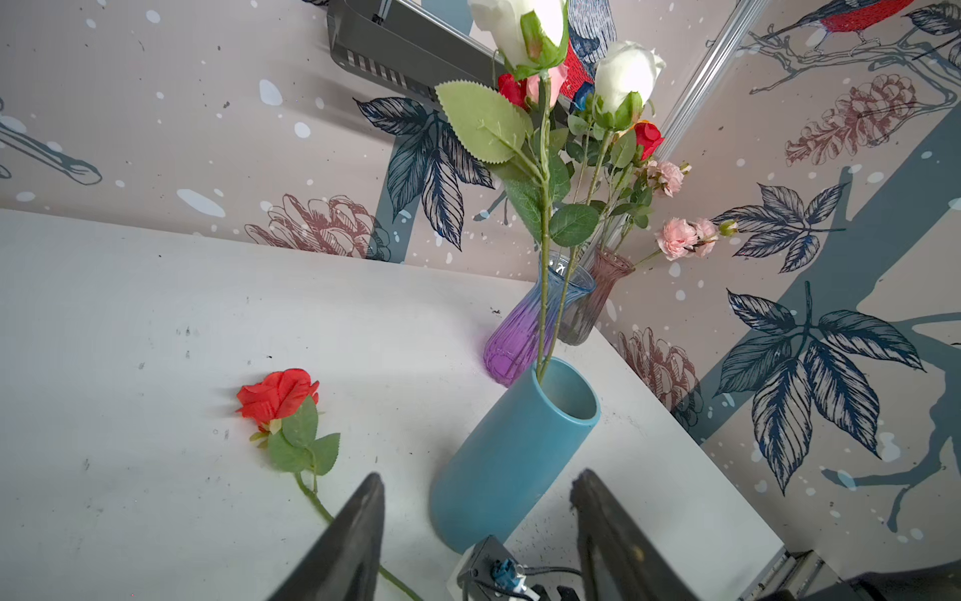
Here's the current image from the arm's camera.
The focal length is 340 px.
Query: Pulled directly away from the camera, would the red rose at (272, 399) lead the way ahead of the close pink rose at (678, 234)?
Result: no
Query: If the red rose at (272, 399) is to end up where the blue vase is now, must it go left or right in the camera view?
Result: right
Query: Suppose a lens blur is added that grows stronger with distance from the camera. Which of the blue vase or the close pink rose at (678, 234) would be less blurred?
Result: the blue vase
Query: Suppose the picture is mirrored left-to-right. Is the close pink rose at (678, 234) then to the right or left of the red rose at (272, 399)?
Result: left
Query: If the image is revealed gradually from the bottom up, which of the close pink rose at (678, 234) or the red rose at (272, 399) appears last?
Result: the close pink rose
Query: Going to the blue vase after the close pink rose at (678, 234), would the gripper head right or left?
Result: left
